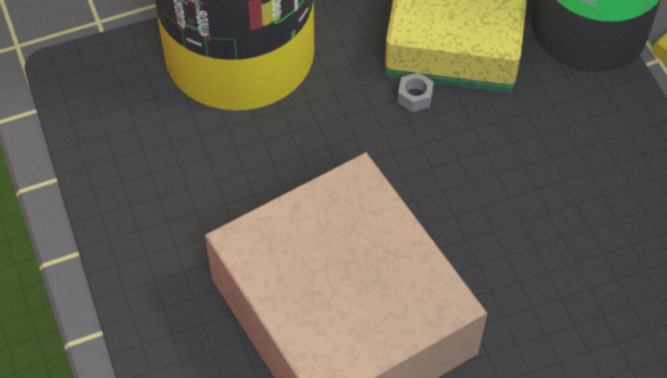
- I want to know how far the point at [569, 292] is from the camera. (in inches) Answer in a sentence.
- I'd say 23.1 inches.
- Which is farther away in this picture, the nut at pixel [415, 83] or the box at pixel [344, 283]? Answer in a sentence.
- It would be the nut.
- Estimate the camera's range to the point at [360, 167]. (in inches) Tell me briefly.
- 22.5 inches or so.
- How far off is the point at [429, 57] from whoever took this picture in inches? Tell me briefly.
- Maybe 24.8 inches.
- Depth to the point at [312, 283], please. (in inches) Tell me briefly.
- About 21.3 inches.
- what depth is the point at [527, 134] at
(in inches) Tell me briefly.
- Close to 24.9 inches.
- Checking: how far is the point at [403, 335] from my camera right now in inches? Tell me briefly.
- About 20.8 inches.
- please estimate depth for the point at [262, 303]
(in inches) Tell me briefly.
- 21.1 inches or so.
